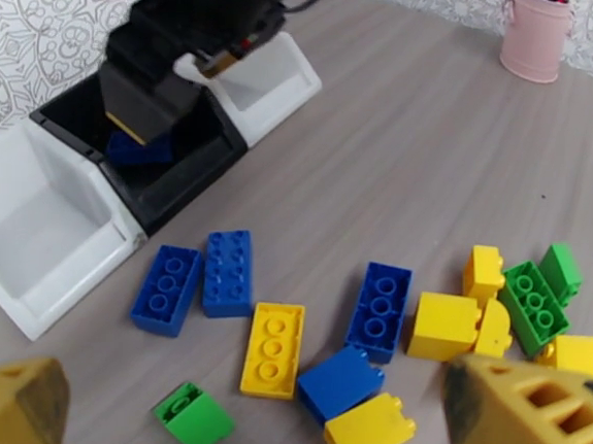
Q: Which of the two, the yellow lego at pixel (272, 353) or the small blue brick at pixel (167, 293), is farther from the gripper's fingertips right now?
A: small blue brick
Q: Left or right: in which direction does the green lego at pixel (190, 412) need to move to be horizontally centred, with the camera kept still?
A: right
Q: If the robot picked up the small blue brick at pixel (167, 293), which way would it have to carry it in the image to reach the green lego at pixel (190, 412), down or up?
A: down
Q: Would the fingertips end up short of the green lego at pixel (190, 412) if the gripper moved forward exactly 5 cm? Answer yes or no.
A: Yes
